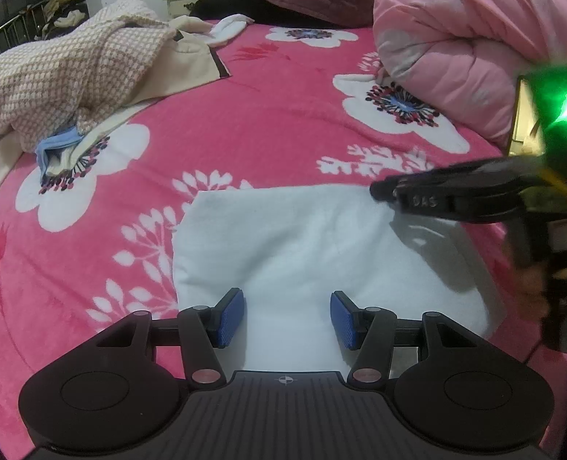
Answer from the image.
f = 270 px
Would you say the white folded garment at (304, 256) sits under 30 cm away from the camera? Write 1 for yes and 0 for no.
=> 1
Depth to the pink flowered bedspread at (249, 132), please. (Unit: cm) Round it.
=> 30 cm.
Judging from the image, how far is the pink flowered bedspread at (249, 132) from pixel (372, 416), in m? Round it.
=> 0.30 m.
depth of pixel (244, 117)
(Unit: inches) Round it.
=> 12 in.
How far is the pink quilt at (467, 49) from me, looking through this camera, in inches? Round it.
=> 10 in.
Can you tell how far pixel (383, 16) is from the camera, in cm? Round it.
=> 28 cm.
